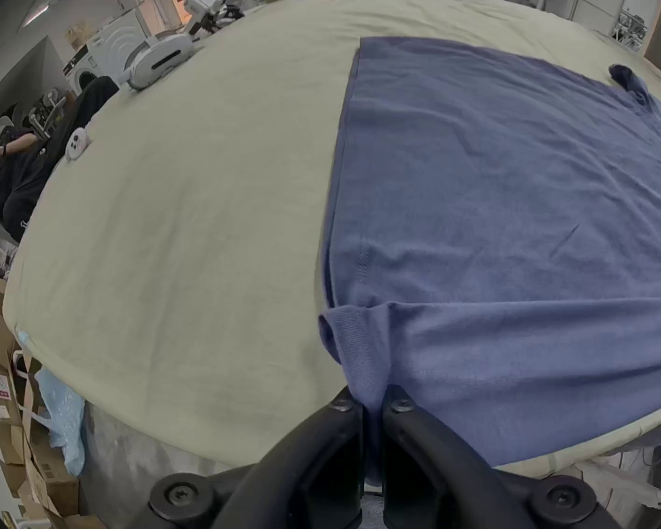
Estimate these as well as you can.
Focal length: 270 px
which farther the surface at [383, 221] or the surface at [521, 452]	surface at [383, 221]
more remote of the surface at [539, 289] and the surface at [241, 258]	surface at [241, 258]
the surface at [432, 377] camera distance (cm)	10.5
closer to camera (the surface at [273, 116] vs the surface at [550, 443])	surface at [550, 443]
